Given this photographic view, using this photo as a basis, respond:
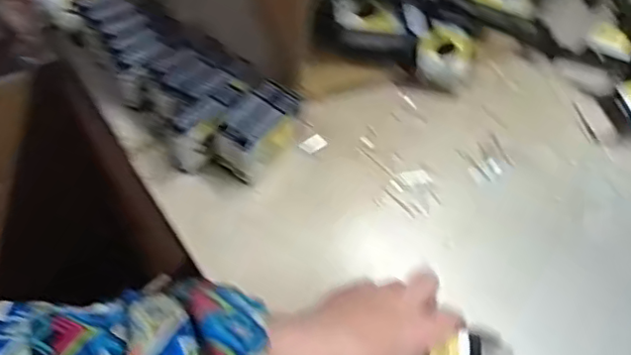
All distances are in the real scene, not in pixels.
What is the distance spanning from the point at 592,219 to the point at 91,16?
0.500 meters

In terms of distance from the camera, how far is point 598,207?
53.4 cm

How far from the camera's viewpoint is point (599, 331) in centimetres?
47.4

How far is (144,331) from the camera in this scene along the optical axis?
323mm

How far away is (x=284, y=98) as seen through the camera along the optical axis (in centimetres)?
50.9

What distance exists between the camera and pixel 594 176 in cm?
55.2

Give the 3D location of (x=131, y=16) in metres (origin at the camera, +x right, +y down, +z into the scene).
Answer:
(-0.178, -0.156, 0.544)

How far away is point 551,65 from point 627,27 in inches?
3.19

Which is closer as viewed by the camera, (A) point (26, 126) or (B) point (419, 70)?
(B) point (419, 70)

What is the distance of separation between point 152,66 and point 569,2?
0.426 meters

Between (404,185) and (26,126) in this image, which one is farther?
(26,126)

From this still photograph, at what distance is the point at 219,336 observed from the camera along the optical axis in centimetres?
31.9

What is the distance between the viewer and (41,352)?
0.319 meters

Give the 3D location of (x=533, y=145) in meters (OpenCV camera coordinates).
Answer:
(0.208, -0.033, 0.570)

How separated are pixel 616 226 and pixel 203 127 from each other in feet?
1.207

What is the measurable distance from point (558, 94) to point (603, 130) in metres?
0.055

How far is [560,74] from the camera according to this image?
23.96 inches

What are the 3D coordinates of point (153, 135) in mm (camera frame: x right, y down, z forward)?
(-157, -41, 551)

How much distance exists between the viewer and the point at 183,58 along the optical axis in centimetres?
53.0

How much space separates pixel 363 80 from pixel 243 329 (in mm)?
324
